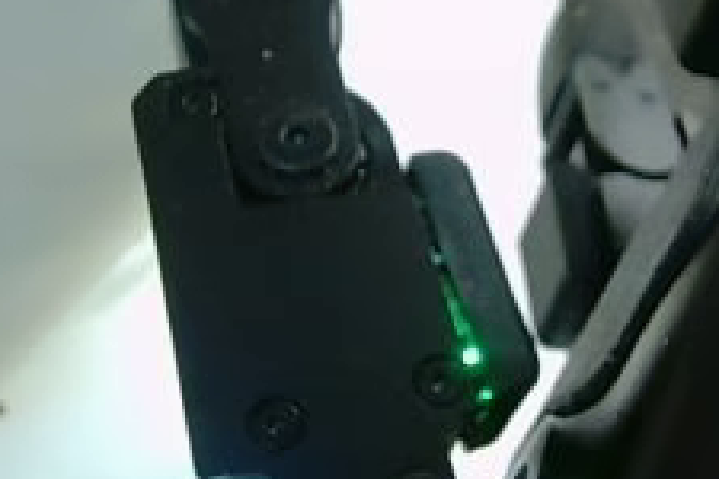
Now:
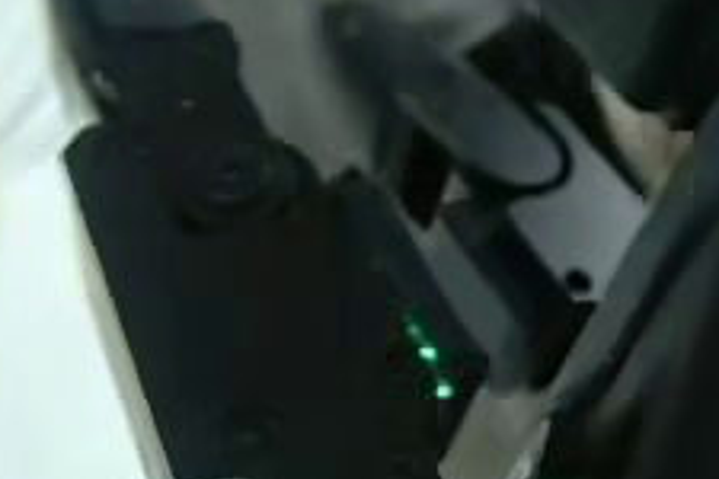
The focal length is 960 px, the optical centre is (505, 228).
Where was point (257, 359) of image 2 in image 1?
on the gripper
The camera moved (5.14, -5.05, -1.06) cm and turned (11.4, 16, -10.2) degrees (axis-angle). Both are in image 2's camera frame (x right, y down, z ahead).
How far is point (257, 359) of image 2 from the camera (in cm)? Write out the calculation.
Match in image 1: it moves with the camera, so can't triangulate
Estimated depth ≈ 7.4 cm
